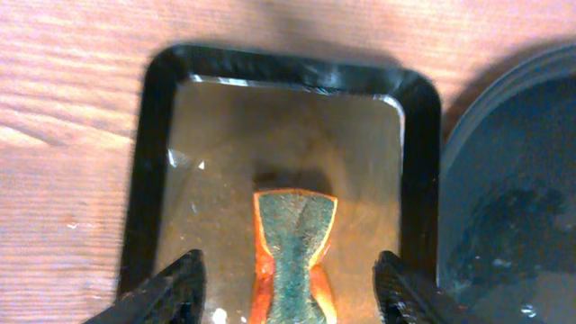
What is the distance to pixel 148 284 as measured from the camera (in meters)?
0.07

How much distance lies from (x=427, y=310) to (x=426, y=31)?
0.24 m

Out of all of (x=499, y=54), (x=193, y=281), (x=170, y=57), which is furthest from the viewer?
(x=499, y=54)

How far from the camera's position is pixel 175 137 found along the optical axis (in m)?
0.21

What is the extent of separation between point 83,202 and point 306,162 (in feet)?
0.52

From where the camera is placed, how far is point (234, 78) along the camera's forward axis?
21.3 centimetres

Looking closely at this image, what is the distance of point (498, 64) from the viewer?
0.798 feet

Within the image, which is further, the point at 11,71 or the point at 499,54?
the point at 499,54

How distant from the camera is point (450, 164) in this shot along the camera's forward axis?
0.22 m

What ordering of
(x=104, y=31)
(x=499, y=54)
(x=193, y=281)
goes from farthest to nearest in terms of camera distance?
(x=499, y=54) > (x=104, y=31) > (x=193, y=281)

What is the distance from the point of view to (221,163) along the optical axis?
0.688 feet

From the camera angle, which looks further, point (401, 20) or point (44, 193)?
point (401, 20)

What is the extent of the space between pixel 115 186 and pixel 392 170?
201 millimetres

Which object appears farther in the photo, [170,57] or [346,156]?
[346,156]

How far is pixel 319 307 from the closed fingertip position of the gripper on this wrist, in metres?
0.10

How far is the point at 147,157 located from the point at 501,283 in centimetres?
26.9

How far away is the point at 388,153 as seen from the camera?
0.22 metres

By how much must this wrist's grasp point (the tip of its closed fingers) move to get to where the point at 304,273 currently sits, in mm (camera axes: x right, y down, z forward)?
(9, 33, 79)

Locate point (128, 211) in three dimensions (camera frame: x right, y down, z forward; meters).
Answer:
(-0.090, 0.028, 0.162)

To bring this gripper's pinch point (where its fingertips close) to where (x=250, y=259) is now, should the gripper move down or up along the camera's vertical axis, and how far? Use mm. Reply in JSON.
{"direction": "down", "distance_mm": 35}

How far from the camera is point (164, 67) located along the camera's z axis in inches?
7.22

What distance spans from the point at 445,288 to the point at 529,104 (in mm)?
163

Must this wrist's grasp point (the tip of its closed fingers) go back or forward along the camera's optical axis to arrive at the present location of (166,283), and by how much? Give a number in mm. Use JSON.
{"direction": "back", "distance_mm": 24}

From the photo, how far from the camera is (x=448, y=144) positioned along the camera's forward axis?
0.714ft

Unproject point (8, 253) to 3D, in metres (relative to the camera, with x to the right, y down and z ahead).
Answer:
(-0.186, 0.060, 0.191)

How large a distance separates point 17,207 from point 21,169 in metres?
0.03

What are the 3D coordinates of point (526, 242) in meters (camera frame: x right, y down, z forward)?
(0.183, 0.062, 0.225)
